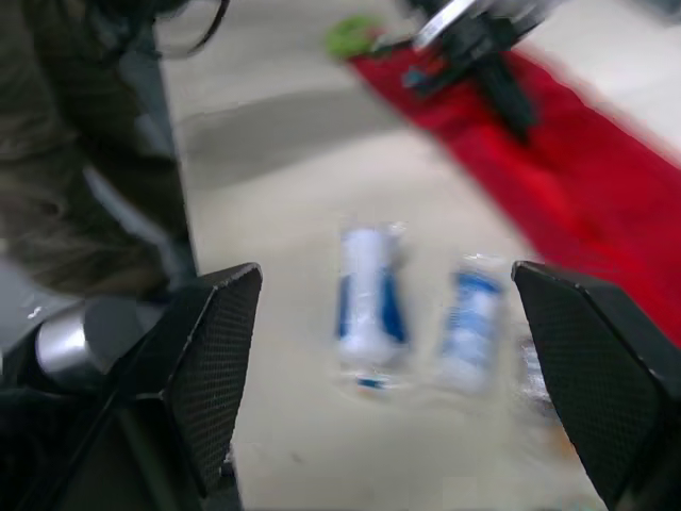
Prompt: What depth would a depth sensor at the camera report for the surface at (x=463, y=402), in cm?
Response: 21.8 cm

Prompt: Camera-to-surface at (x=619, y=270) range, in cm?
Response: 25.9 cm

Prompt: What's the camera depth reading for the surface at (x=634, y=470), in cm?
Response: 6.2 cm

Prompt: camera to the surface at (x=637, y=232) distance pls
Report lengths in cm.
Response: 27.9 cm

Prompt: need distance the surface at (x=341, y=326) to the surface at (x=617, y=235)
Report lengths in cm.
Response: 19.6 cm

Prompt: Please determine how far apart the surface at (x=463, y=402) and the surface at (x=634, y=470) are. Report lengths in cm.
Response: 16.5 cm

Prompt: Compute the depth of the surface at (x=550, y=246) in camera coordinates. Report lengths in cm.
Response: 27.1 cm

